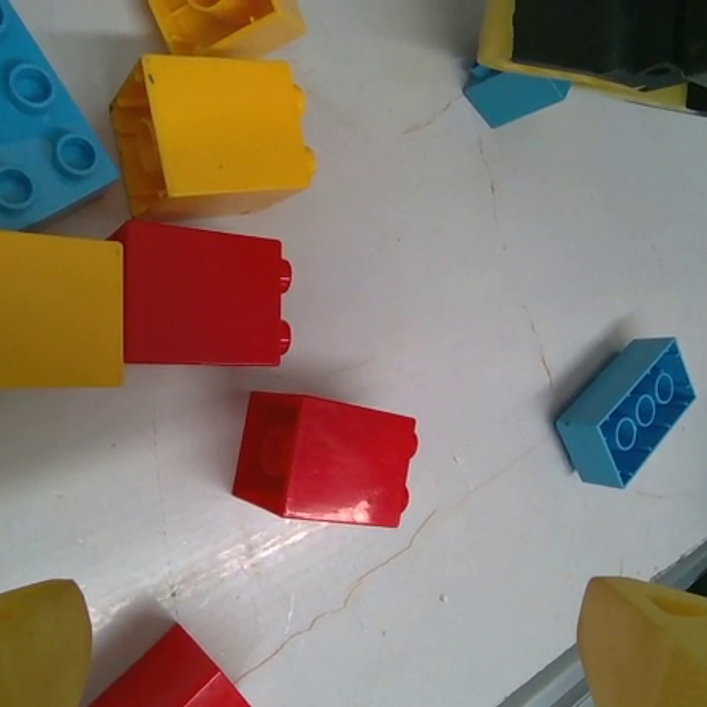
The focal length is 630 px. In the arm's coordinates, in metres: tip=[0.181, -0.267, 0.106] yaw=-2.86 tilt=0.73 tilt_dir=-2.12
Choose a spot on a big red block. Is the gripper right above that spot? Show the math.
Big red block: pixel (319, 458)
Spot straight below the gripper: (150, 514)
Gap right in the image ≈ 0.035 m
Gap up in the image ≈ 0.015 m
Image right, in the arm's axes = (cos(yaw), sin(yaw)) = (cos(-2.86), sin(-2.86)) = (-0.961, -0.278)
Image up, in the arm's axes = (-sin(yaw), cos(yaw)) = (0.278, -0.961)
Move = gap right * image right + gap up * image up = 0.035 * (-0.961, -0.278) + 0.015 * (0.278, -0.961) = (-0.029, -0.024) m
Target = tip + move = (0.181, -0.267) + (-0.029, -0.024) = (0.152, -0.291) m
Length of the move = sqrt((-0.029)^2 + (-0.024)^2) = 0.038 m
Lined up (within 0.02 m)? 0.038 >= 0.02, so no
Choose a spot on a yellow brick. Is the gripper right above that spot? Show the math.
Yellow brick: pixel (21, 309)
Spot straight below the gripper: (150, 514)
Gap right in the image ≈ -0.036 m
Gap up in the image ≈ 0.050 m
Image right, in the arm's axes = (cos(yaw), sin(yaw)) = (cos(-2.86), sin(-2.86)) = (-0.961, -0.278)
Image up, in the arm's axes = (-sin(yaw), cos(yaw)) = (0.278, -0.961)
Move = gap right * image right + gap up * image up = -0.036 * (-0.961, -0.278) + 0.050 * (0.278, -0.961) = (0.048, -0.038) m
Target = tip + move = (0.181, -0.267) + (0.048, -0.038) = (0.229, -0.305) m
Length of the move = sqrt(0.048^2 + (-0.038)^2) = 0.061 m
Lined up (within 0.02 m)? 0.061 >= 0.02, so no
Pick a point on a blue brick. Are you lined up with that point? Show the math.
Blue brick: pixel (633, 403)
Spot straight below the gripper: (150, 514)
Gap right in the image ≈ 0.188 m
Gap up in the image ≈ 0.026 m
Image right, in the arm's axes = (cos(yaw), sin(yaw)) = (cos(-2.86), sin(-2.86)) = (-0.961, -0.278)
Image up, in the arm's axes = (-sin(yaw), cos(yaw)) = (0.278, -0.961)
Move = gap right * image right + gap up * image up = 0.188 * (-0.961, -0.278) + 0.026 * (0.278, -0.961) = (-0.173, -0.077) m
Target = tip + move = (0.181, -0.267) + (-0.173, -0.077) = (0.008, -0.344) m
Length of the move = sqrt((-0.173)^2 + (-0.077)^2) = 0.189 m
Lined up (within 0.02 m)? 0.189 >= 0.02, so no
